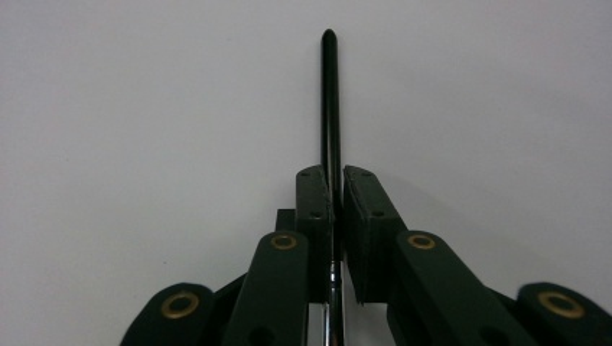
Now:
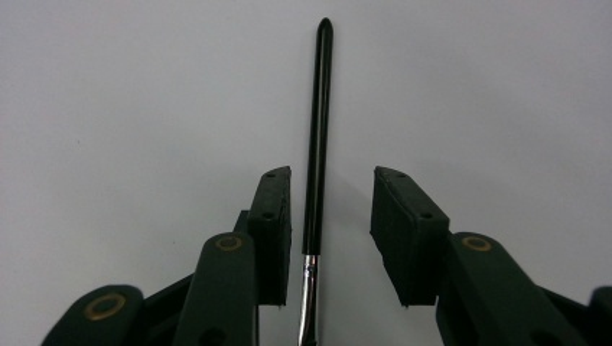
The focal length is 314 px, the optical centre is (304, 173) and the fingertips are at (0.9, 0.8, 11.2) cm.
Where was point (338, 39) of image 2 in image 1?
[342, 49]
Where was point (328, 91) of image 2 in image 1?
[337, 94]
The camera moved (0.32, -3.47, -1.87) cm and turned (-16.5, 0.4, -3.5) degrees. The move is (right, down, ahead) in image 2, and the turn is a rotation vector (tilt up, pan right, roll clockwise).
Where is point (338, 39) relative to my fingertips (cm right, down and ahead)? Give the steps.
In image 1: (342, 49)
Lens distortion: small
Without the rotation = (342, 49) rotated by (16.5, -0.4, 3.5) degrees = (358, -69)
Shift in y = -69 - 39 = -108 px
Pixels from centre = -69 - 173 = -242 px
Depth = (focal length * move down - pixels from centre * move ahead) / shift = (314 * (-3.47) - (-242) * (-1.87)) / (-108) = (-1089.58 - 452.54) / (-108) = -1542.12 / (-108) = 14.3 cm
Right of the camera = (x - centre x) * depth / focal length = (338 - 304) * 14.3 / 314 = 1.5 cm
Down from the camera = (y - centre y) * depth / focal length = (39 - 173) * 14.3 / 314 = -6.1 cm
From the fingertips = (right, down, depth) - fingertips = (1.5, -6.1, 14.3) - (0.9, 0.8, 11.2) = (0.6, -6.9, 3.1) cm
Between the fingers? no
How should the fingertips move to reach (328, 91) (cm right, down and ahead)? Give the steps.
In image 1: (337, 94)
Lens distortion: small
Without the rotation = (337, 94) rotated by (16.5, -0.4, 3.5) degrees = (347, -10)
Shift in y = -10 - 91 = -101 px
Pixels from centre = -10 - 173 = -183 px
Depth = (focal length * move down - pixels from centre * move ahead) / shift = (314 * (-3.47) - (-183) * (-1.87)) / (-101) = (-1089.58 - 342.21) / (-101) = -1431.79 / (-101) = 14.2 cm
Right of the camera = (x - centre x) * depth / focal length = (328 - 304) * 14.2 / 314 = 1.1 cm
Down from the camera = (y - centre y) * depth / focal length = (91 - 173) * 14.2 / 314 = -3.7 cm
From the fingertips = (right, down, depth) - fingertips = (1.1, -3.7, 14.2) - (0.9, 0.8, 11.2) = (0.2, -4.5, 3.0) cm
Between the fingers? no
